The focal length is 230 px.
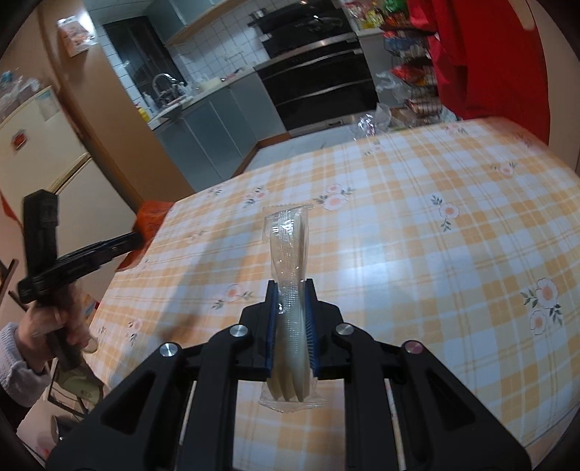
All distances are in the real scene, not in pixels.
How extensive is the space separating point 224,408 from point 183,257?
17.00 inches

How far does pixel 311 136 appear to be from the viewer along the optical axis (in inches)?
74.12

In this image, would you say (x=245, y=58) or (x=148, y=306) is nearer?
(x=148, y=306)

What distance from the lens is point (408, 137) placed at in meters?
0.401

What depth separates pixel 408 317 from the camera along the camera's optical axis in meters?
0.189

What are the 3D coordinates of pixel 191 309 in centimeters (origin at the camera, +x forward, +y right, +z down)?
(31.6, -15.3, 11.6)

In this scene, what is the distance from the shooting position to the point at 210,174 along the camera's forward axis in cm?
149.2

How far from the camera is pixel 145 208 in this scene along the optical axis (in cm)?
22.6

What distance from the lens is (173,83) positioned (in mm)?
1680

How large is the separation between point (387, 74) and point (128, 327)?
5.447 ft

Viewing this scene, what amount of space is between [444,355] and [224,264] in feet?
1.081

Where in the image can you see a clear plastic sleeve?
(289, 275)

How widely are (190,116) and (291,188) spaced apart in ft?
4.398

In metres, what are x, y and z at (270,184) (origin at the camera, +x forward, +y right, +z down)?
(0.478, -0.041, -0.109)

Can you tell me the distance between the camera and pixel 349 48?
1.246 meters

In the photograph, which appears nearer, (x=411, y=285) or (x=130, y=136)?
(x=411, y=285)

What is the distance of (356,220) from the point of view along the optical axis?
1.001 ft

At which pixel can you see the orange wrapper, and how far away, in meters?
(149, 225), 0.228 meters

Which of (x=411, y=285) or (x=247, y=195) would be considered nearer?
(x=411, y=285)

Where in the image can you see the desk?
[435, 236]
